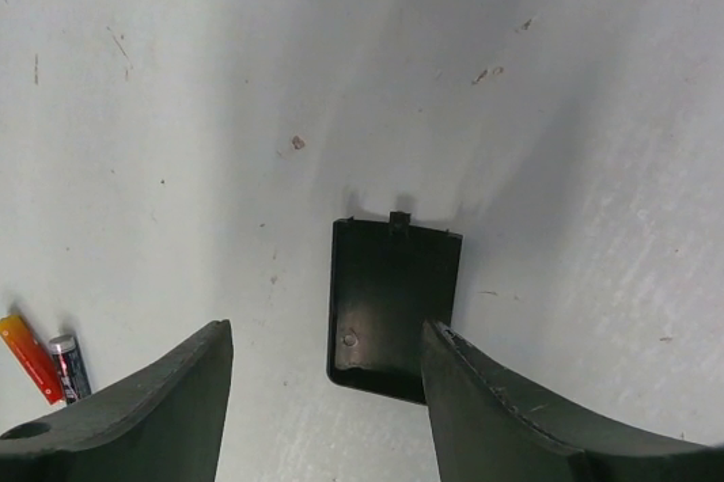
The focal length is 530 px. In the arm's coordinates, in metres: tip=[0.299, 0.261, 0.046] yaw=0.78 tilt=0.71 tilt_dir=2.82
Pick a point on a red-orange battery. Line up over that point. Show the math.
Red-orange battery: at (14, 330)
Spot straight below the gripper: (354, 304)
Offset right in the image: about -0.153 m
Offset up in the image: about -0.028 m
Image right, in the arm's axes = (cos(yaw), sin(yaw)) = (cos(0.78), sin(0.78)) = (0.711, 0.703)
Image up, in the arm's axes = (-sin(yaw), cos(yaw)) = (-0.703, 0.711)
Move = offset right * image right + offset up * image up = -0.153 * (0.711, 0.703) + (-0.028) * (-0.703, 0.711) = (-0.089, -0.127) m
Goal = tip + move = (0.299, 0.261) + (-0.089, -0.127) = (0.210, 0.134) m
Length of the move = sqrt((-0.089)^2 + (-0.127)^2) = 0.155 m
Lined up to begin with (within 0.02 m)? 0.155 >= 0.02, so no
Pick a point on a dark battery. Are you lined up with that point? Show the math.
Dark battery: at (65, 350)
Spot straight below the gripper: (354, 304)
Offset right in the image: about -0.126 m
Offset up in the image: about -0.034 m
Image right, in the arm's axes = (cos(yaw), sin(yaw)) = (cos(0.78), sin(0.78)) = (0.711, 0.703)
Image up, in the arm's axes = (-sin(yaw), cos(yaw)) = (-0.703, 0.711)
Move = offset right * image right + offset up * image up = -0.126 * (0.711, 0.703) + (-0.034) * (-0.703, 0.711) = (-0.066, -0.113) m
Goal = tip + move = (0.299, 0.261) + (-0.066, -0.113) = (0.233, 0.148) m
Length of the move = sqrt((-0.066)^2 + (-0.113)^2) = 0.131 m
Lined up (within 0.02 m)? 0.131 >= 0.02, so no
